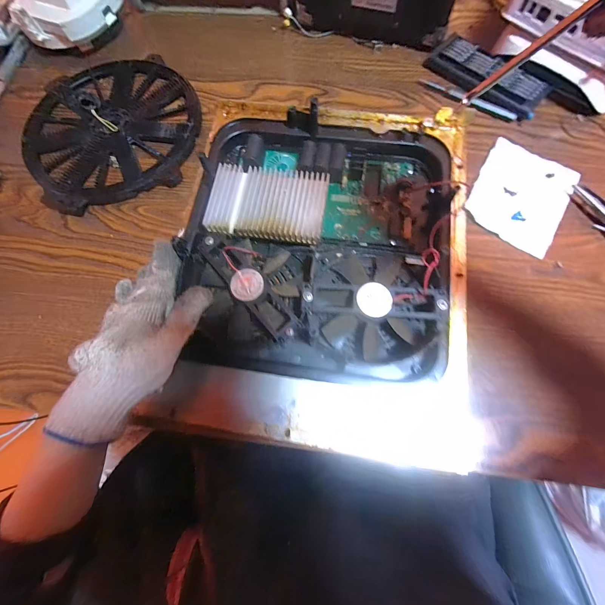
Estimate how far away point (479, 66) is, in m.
0.37
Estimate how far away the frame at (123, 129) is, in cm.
36.4
